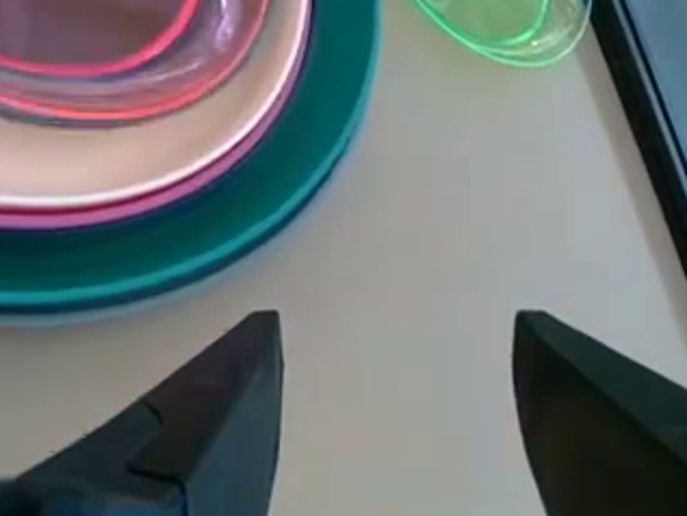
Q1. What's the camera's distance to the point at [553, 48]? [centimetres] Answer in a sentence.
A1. From the viewpoint of this photo, the point at [553, 48] is 38.1 cm away.

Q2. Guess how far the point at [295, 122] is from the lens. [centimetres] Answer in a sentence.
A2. The distance between the lens and the point at [295, 122] is 23.6 cm.

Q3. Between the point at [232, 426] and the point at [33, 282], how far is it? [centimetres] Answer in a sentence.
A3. The point at [33, 282] and the point at [232, 426] sit about 12.9 cm from each other.

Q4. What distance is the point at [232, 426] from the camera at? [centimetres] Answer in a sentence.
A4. The distance from the camera to the point at [232, 426] is 7.1 cm.

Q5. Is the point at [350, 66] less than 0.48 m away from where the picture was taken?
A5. Yes.

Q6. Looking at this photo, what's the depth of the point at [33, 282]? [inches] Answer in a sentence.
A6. From the viewpoint of this photo, the point at [33, 282] is 7.1 in away.

